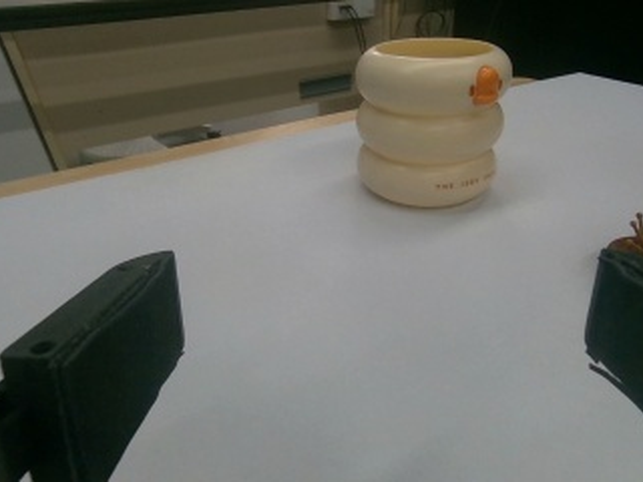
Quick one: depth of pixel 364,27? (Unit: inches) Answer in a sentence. Pixel 364,27 sits 60.2 inches from the camera.
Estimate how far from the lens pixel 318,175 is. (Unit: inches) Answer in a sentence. Pixel 318,175 sits 14.3 inches from the camera.
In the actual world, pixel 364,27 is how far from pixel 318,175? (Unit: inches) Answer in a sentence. The actual distance between pixel 364,27 and pixel 318,175 is close to 53.9 inches.
